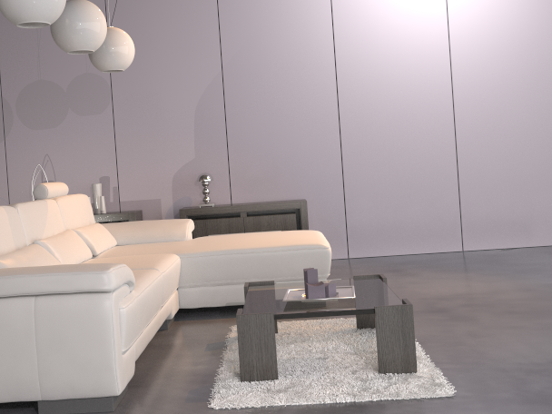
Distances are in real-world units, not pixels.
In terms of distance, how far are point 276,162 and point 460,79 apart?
176 cm

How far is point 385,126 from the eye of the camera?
7100mm

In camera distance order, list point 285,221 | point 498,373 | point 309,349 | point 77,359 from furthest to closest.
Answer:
point 285,221, point 309,349, point 498,373, point 77,359

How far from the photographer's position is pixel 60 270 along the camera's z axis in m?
2.96

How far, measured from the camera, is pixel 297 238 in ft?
16.3

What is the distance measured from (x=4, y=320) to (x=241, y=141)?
4.36 m

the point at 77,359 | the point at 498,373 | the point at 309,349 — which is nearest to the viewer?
the point at 77,359

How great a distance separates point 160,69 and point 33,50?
116 cm

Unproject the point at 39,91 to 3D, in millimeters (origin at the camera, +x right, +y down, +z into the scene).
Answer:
(-2119, -1037, 7082)

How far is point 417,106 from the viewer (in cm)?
709

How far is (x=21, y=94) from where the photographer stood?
708 cm

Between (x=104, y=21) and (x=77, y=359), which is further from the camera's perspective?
(x=104, y=21)

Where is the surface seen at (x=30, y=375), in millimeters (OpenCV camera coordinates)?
(-901, 618, 2932)

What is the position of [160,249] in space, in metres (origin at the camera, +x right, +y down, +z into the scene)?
(-0.70, 0.26, 4.86)

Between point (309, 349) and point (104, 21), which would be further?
point (104, 21)

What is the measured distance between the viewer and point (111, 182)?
713 cm

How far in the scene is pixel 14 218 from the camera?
3.88 meters

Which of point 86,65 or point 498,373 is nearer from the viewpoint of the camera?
point 498,373

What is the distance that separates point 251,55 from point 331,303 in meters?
4.08

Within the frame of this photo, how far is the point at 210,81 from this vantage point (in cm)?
708

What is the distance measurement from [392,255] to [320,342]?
11.2ft

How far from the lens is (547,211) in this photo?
713 cm

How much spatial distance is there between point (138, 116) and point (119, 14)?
921 mm
